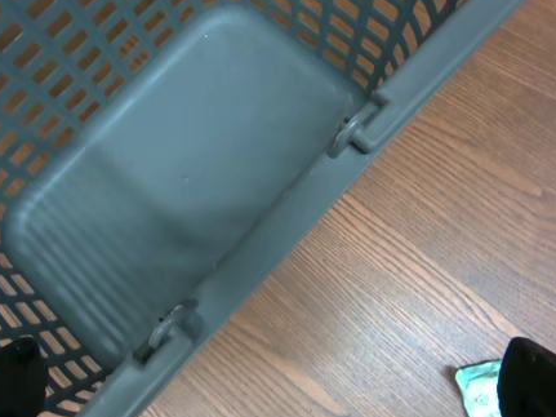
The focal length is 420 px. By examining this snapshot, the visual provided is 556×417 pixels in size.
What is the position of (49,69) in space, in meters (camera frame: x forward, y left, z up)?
(0.354, 0.199, 0.122)

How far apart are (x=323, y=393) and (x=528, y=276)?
221mm

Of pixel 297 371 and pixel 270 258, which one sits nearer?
pixel 270 258

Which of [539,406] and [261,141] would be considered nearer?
[539,406]

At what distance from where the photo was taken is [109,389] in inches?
5.19

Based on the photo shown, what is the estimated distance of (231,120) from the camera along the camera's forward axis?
43.9cm

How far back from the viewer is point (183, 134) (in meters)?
0.438

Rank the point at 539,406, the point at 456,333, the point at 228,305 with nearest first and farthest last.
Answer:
the point at 539,406 → the point at 228,305 → the point at 456,333

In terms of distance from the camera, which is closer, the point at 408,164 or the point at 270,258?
the point at 270,258

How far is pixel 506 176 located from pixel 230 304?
378 millimetres

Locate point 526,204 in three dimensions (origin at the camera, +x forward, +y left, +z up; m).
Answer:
(0.418, -0.240, 0.004)

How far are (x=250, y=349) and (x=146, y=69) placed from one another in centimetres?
31.0

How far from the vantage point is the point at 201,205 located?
42.3 centimetres

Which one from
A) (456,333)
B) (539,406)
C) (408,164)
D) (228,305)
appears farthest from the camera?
(408,164)

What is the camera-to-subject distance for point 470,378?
374 mm

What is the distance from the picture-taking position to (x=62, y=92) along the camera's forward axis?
38.0 cm

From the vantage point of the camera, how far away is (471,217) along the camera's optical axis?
0.419 meters

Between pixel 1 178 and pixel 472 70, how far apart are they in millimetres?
489

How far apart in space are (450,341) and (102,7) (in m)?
0.434

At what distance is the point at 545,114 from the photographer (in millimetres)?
437

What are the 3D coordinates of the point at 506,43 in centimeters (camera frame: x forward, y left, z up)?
(45.8, -24.0, 17.4)

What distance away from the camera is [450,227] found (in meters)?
0.418

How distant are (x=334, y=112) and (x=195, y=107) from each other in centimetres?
14.6
